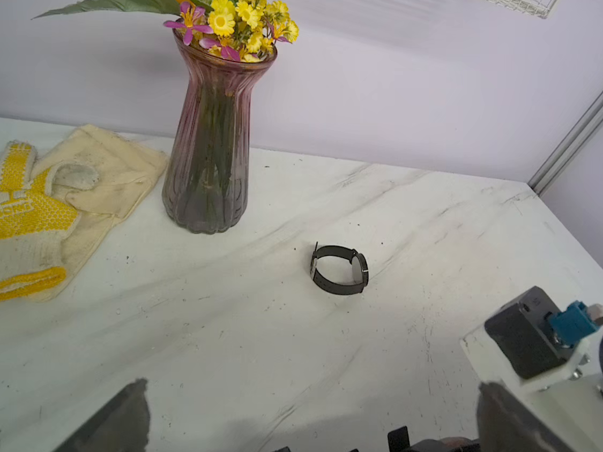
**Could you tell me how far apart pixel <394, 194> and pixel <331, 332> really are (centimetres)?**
Roughly 30.2 centimetres

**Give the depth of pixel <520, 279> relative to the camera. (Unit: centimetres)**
Roughly 57.4 centimetres

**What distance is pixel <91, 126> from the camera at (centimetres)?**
Roughly 50.6 centimetres

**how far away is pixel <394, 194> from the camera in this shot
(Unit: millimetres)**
Roughly 632 millimetres

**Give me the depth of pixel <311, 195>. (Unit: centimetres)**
Roughly 56.3 centimetres

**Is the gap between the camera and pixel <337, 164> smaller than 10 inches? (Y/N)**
N

